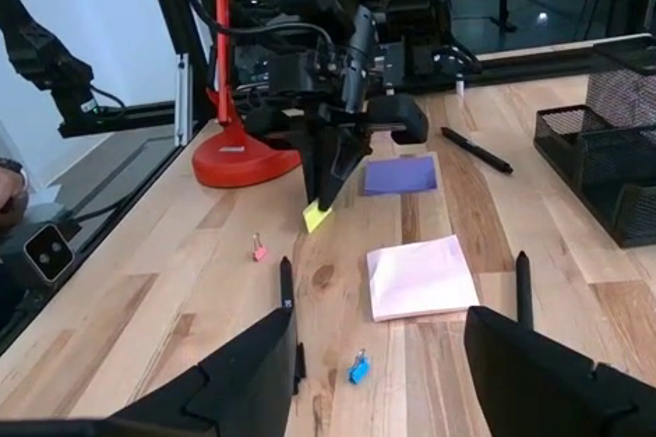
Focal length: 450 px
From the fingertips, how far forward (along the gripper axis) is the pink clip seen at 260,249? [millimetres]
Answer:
About 297 millimetres.
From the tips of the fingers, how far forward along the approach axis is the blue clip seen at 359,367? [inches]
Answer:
The blue clip seen at 359,367: 5.8 inches.
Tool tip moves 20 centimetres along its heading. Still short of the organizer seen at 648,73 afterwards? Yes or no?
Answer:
yes
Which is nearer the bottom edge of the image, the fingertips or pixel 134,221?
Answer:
The fingertips are nearer the bottom of the image than pixel 134,221.
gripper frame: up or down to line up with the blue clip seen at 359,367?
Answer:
It's down.
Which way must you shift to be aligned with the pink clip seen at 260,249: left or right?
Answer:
For the pink clip seen at 260,249, it's left.
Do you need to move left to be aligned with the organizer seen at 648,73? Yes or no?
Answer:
no
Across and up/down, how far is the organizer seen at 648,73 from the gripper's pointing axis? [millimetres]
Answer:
Shift 257 millimetres right and 61 millimetres up.
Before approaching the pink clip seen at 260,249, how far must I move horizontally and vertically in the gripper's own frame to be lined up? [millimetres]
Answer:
Go 93 millimetres left and 94 millimetres down.
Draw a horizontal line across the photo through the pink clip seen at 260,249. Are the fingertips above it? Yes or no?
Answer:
No.
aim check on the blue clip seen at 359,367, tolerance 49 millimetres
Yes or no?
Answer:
no
